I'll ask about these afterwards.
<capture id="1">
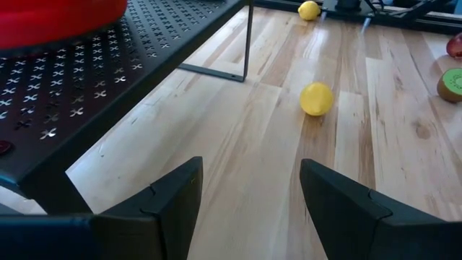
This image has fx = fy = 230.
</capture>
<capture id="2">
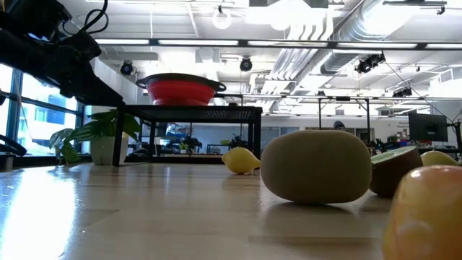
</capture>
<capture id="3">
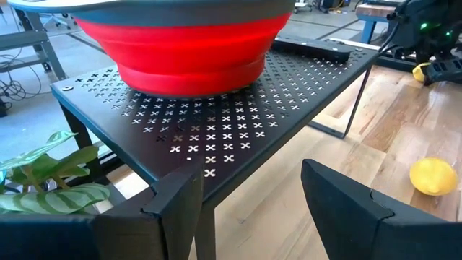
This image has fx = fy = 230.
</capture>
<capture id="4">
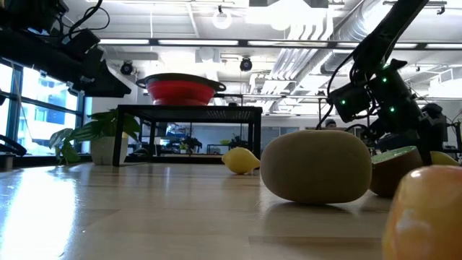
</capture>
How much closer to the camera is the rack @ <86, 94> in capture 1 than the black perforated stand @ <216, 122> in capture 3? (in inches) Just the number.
2.0
